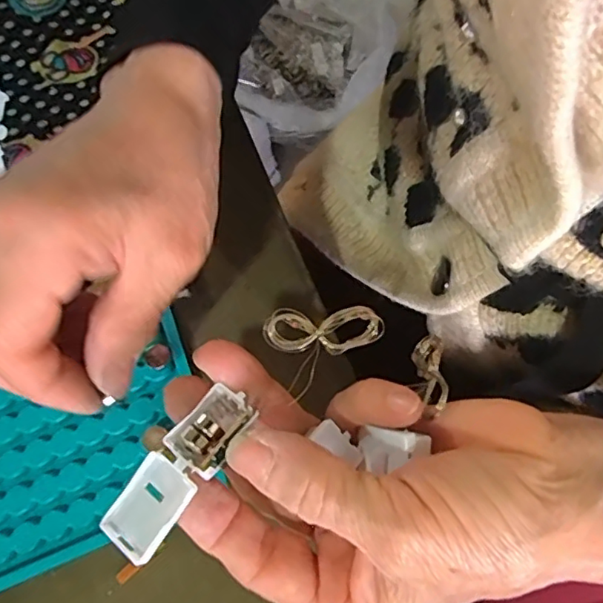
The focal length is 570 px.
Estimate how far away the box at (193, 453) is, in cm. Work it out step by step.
Edge pixels: (240, 392), (118, 549)
Physical size ≈ 6.2 cm
Size in the image = √((240 - 118)² + (549 - 392)²) = 199 px
Distance = focal length × physical size / size in the image = 570 × 6.2 / 199 = 17.8 cm
